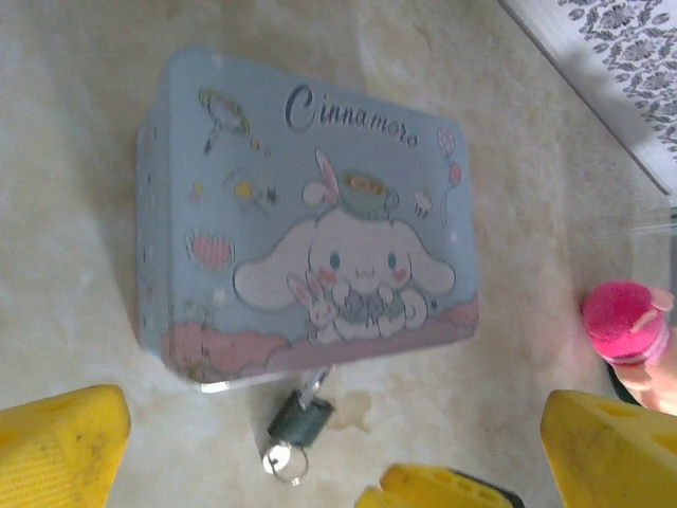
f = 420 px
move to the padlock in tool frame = left: 2 centimetres, then down: 11 centimetres, then forward: 10 centimetres
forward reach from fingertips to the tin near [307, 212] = 10 centimetres
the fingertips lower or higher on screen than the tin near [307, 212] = lower
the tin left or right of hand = left
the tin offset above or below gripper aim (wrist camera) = up: 1 centimetre
